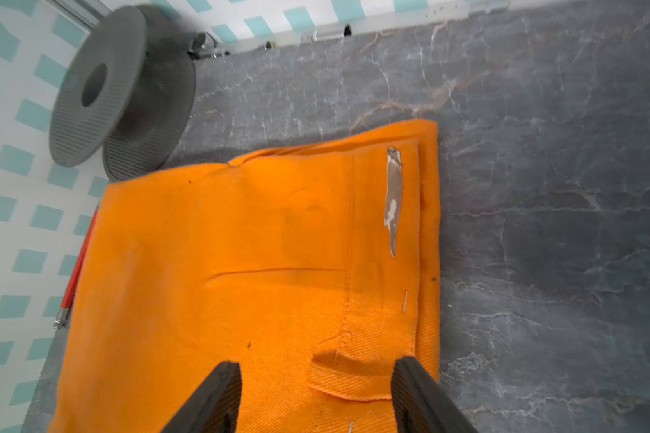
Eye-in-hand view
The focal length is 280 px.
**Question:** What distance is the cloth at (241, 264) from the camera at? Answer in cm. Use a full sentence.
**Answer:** The depth of the cloth at (241, 264) is 20.5 centimeters.

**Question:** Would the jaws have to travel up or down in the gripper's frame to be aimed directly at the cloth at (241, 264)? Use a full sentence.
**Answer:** For pointing at the cloth at (241, 264), the required vertical shift in gripper coordinates is down.

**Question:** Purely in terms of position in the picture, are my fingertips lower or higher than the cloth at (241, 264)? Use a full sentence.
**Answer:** In the picture, the fingertips appear lower than the cloth at (241, 264).

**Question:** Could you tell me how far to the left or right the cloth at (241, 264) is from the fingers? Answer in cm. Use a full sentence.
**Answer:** Laterally, the cloth at (241, 264) lies away from the gripper tips by 5.7 centimeters left.

